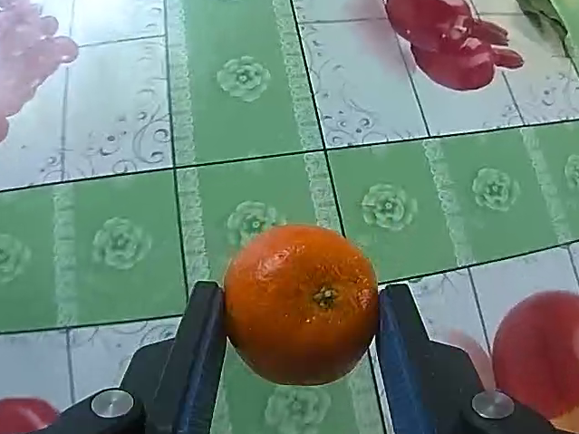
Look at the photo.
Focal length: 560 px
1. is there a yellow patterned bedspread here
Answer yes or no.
No
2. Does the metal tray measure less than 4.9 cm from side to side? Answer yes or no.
Not in frame
